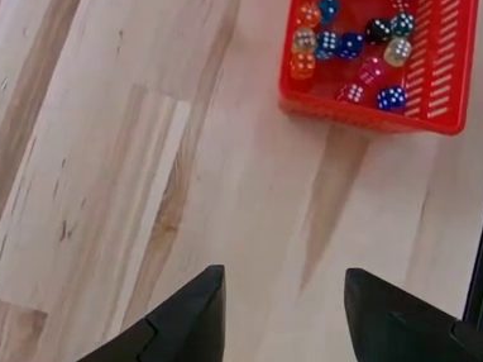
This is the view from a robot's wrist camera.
Input: In a vertically flipped version of this photo, is the red die at <372, 71> on the right or left?
Output: right
Input: To tow the red die at <372, 71> closer to the centre of the photo, which side of it should the rope be tied to, right or left?
Output: left
